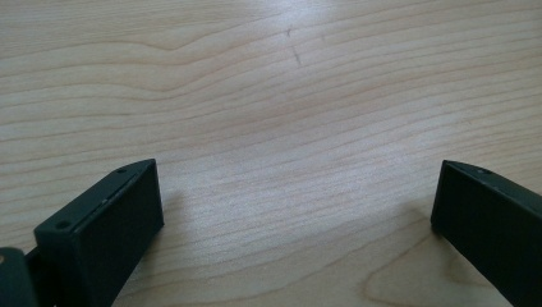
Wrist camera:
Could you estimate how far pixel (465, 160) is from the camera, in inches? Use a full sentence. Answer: From the viewpoint of this photo, pixel (465, 160) is 4.2 in away.
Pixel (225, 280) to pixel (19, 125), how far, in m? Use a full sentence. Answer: The Euclidean distance from pixel (225, 280) to pixel (19, 125) measures 0.106 m.
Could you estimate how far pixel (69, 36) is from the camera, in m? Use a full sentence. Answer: Measured from the camera, pixel (69, 36) is 0.135 m away.
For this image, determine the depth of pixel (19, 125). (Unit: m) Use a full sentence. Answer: Pixel (19, 125) lies at roughly 0.113 m from the camera.
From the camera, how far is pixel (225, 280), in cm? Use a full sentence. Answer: In this image, the depth of pixel (225, 280) is roughly 8.8 cm.
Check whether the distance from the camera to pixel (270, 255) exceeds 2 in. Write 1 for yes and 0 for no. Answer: 1
